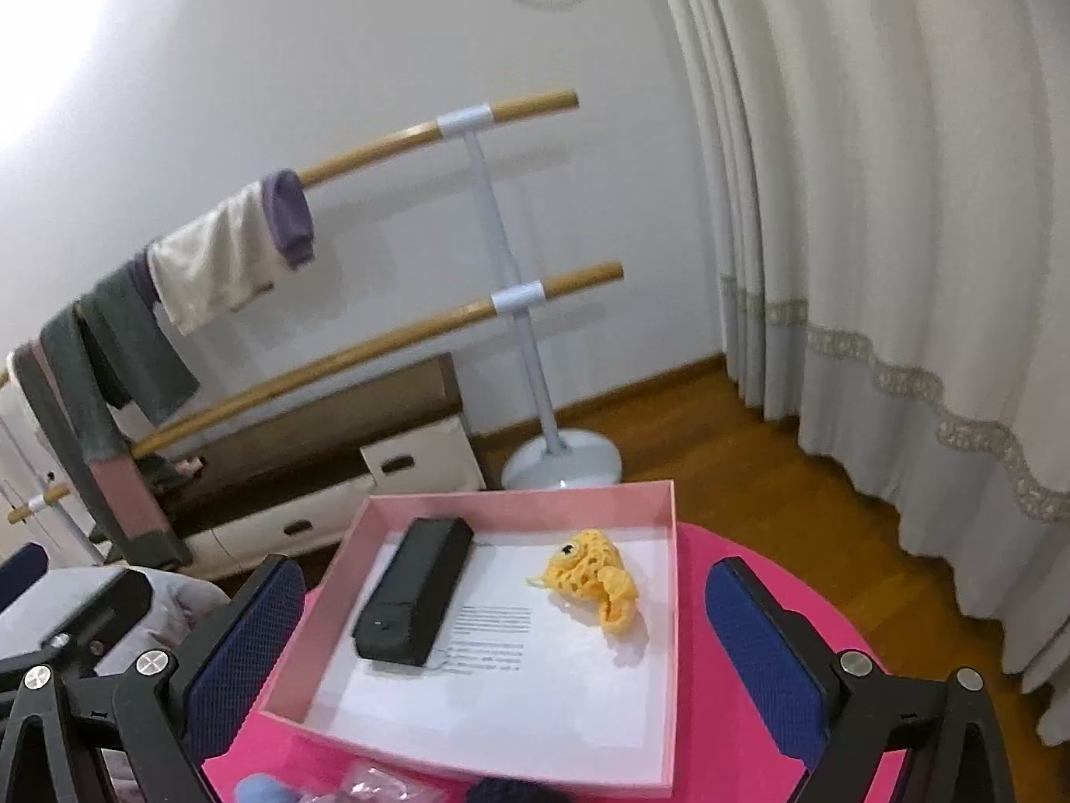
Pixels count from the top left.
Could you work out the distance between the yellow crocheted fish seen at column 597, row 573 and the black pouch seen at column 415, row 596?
14.3 cm
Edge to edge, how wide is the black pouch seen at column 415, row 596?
6.2 cm
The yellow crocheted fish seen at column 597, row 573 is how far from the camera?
32.9 cm
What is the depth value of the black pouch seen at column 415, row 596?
35.7 cm
